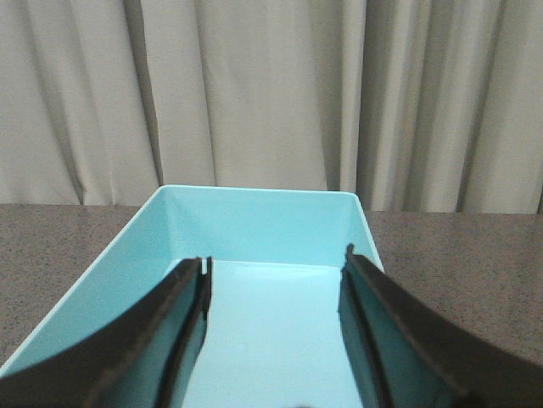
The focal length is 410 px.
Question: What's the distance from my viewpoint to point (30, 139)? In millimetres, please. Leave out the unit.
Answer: 661

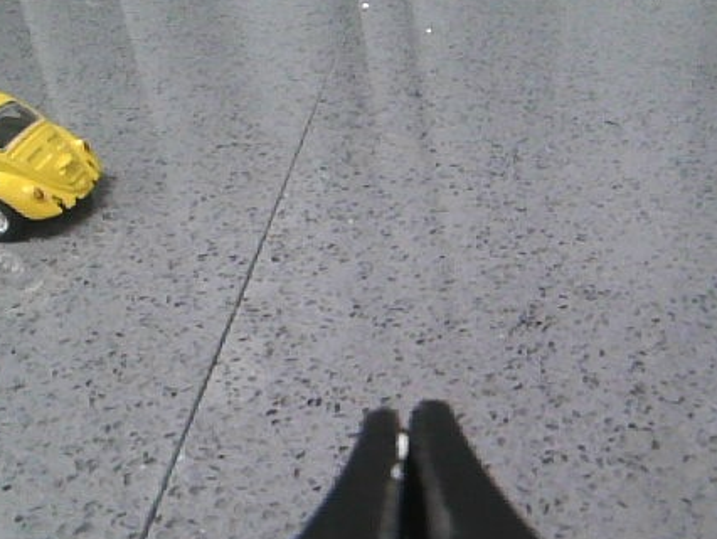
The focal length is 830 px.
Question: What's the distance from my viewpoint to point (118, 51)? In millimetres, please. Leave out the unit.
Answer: 431

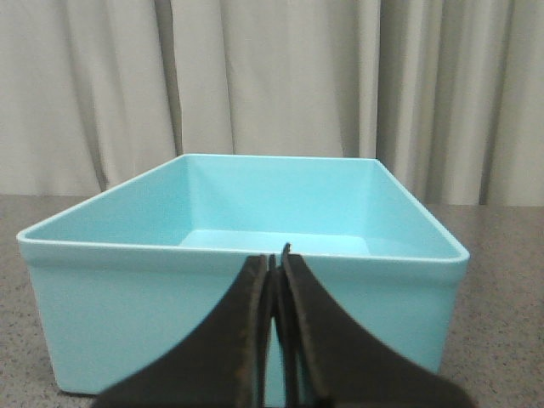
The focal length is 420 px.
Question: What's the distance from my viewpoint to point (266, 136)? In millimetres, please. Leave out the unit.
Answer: 700

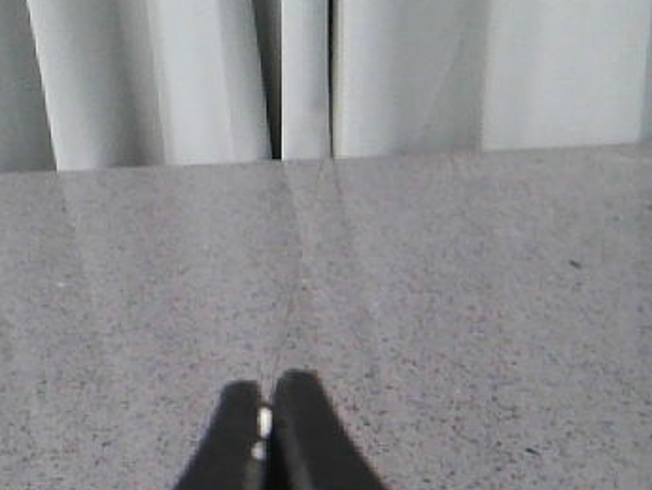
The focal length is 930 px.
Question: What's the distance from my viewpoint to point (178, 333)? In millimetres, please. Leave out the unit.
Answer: 537

